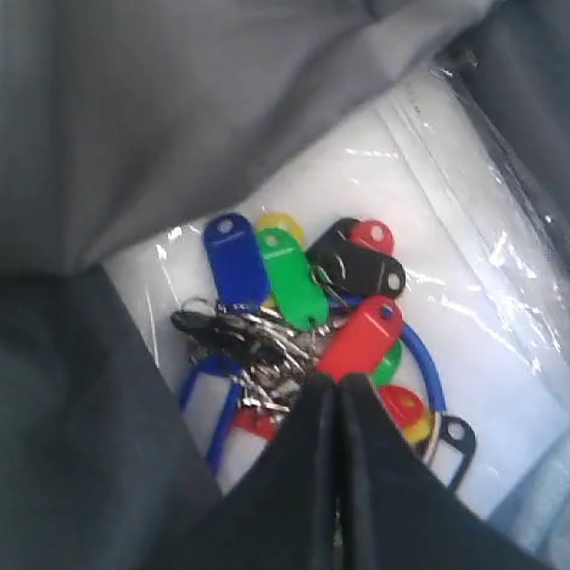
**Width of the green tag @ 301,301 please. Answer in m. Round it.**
0.02 metres

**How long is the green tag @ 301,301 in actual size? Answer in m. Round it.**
0.05 metres

